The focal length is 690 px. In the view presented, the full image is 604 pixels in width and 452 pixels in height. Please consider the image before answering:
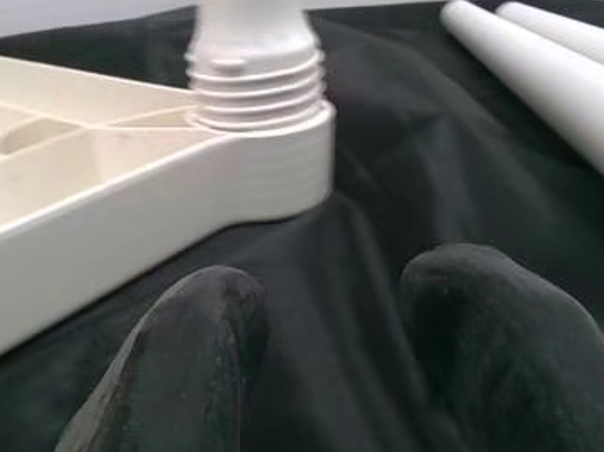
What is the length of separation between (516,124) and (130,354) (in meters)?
0.276

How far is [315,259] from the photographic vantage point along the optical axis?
230 millimetres

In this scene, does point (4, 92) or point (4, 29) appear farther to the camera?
point (4, 29)

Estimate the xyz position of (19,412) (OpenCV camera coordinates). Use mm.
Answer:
(-72, 48, 174)

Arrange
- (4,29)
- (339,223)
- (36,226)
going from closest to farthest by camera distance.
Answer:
1. (36,226)
2. (339,223)
3. (4,29)

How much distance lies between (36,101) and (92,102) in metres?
0.042

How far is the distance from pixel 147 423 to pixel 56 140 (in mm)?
215

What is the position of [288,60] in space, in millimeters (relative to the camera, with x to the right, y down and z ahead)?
(-5, -57, 235)

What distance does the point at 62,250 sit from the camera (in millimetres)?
194

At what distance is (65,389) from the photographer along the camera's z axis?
0.592 ft

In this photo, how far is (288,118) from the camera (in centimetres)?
24.1

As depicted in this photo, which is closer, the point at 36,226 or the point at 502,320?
the point at 502,320

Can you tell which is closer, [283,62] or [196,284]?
[196,284]

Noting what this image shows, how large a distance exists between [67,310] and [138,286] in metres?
0.026

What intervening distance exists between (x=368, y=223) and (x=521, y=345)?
182mm

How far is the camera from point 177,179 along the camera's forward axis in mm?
222

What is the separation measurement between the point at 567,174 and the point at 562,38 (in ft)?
0.438

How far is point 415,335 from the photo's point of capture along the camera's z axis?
0.318 feet

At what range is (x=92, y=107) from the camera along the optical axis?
0.288 metres

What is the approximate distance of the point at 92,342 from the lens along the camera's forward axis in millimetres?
198

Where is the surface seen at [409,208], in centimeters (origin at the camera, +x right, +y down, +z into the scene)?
(3.9, -0.7, 25.6)

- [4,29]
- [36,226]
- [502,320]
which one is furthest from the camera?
[4,29]

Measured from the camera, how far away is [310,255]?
232mm
